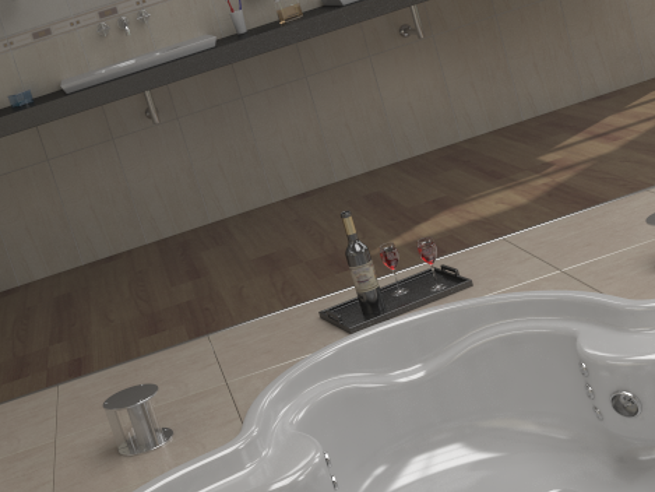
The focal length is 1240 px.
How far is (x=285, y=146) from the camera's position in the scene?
5.60 m

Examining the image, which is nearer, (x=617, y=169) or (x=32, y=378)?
(x=32, y=378)

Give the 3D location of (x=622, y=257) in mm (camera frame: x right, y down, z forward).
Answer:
(816, 31, 3552)

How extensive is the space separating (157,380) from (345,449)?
63cm

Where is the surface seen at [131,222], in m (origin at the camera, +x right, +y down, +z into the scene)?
(-0.88, -0.10, 5.53)

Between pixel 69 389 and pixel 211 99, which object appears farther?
pixel 211 99

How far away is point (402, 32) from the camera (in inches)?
220

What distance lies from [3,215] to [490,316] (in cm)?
272

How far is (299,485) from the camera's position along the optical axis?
287 centimetres

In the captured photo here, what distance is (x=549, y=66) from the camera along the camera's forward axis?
18.9 feet

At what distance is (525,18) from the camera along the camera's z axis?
18.7ft

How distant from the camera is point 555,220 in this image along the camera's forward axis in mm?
4087

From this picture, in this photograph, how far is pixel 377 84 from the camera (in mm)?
5632

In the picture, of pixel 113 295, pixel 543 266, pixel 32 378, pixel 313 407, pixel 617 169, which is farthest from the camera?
pixel 113 295

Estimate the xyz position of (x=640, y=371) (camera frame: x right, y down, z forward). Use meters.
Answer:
(0.73, 0.29, 2.99)

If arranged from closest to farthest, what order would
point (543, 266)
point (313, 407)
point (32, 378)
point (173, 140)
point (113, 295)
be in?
point (313, 407)
point (543, 266)
point (32, 378)
point (113, 295)
point (173, 140)

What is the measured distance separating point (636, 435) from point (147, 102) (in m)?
2.80

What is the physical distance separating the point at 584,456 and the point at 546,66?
283 cm

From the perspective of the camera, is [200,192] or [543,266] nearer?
[543,266]

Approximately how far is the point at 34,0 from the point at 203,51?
0.85 m

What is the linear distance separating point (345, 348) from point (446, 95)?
2.50 meters

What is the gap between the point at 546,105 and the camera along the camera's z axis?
229 inches

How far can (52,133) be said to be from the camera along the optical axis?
5.38 metres
